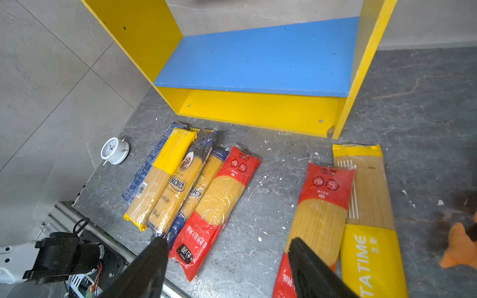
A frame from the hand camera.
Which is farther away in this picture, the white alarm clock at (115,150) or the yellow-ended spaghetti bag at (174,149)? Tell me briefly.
The white alarm clock, by depth.
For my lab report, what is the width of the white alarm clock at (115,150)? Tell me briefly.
roughly 9.3 centimeters
